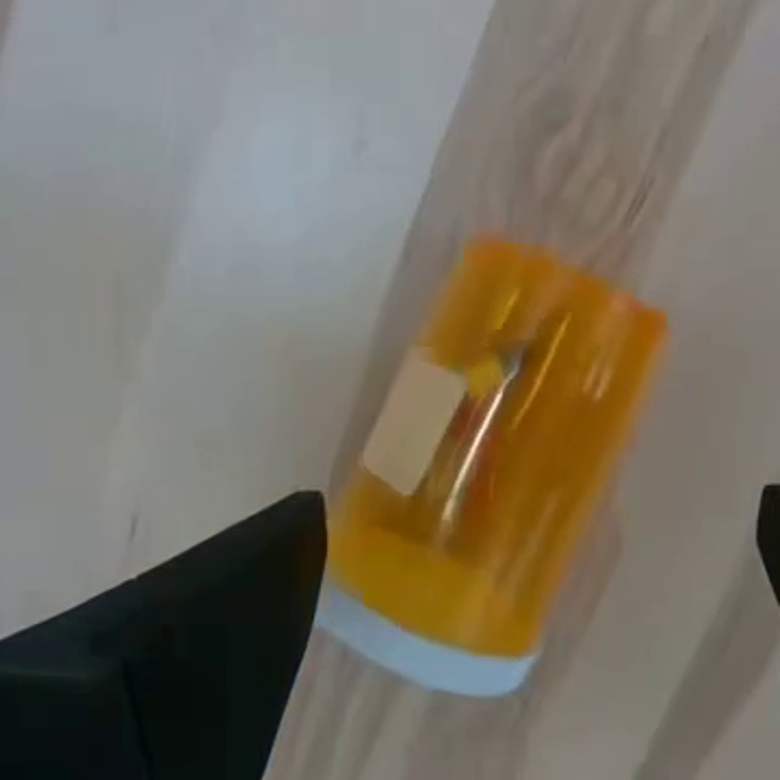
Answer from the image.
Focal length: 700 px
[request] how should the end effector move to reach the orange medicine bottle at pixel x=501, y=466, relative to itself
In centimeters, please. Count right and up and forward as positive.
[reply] [-0.5, +0.2, +1.6]
